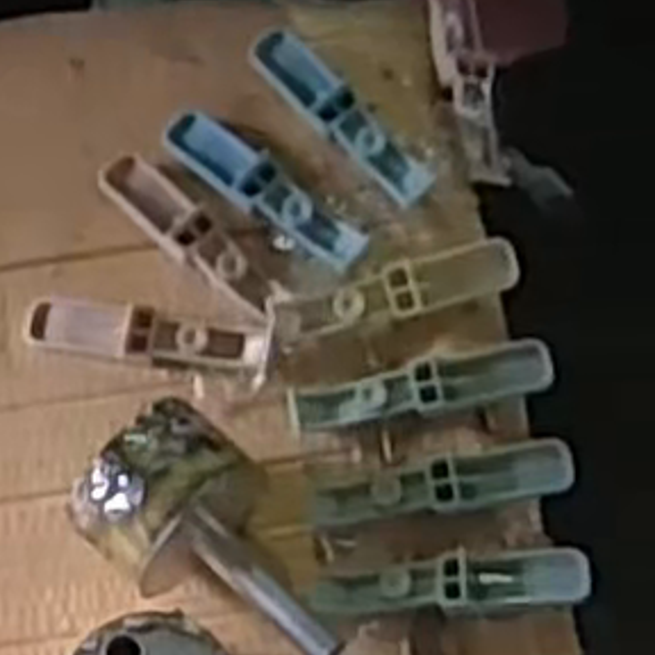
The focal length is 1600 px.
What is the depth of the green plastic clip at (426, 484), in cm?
62.0
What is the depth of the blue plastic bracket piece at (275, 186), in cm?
66.6
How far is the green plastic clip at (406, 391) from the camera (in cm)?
63.9
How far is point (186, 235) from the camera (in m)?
0.658
